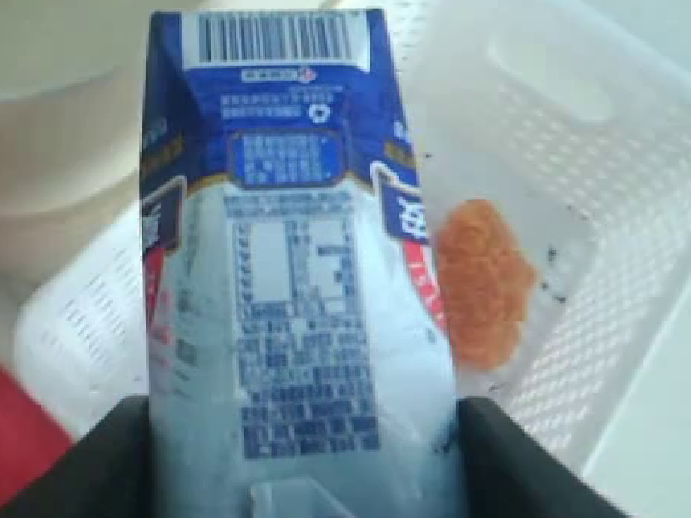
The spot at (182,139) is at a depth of 10.8cm.
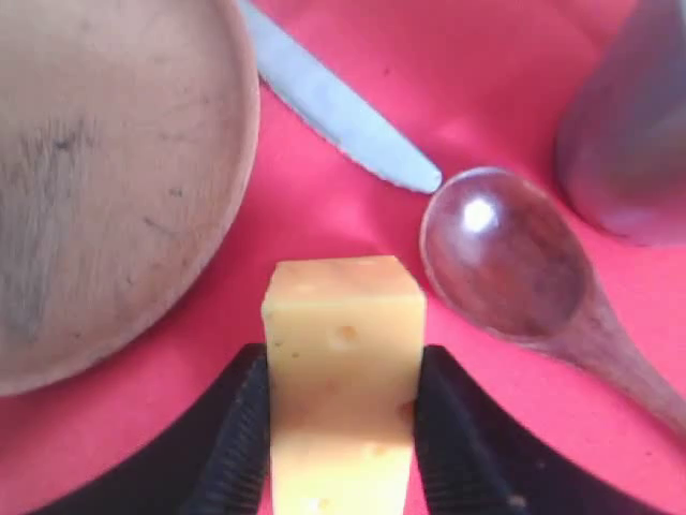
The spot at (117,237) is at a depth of 15.0cm.
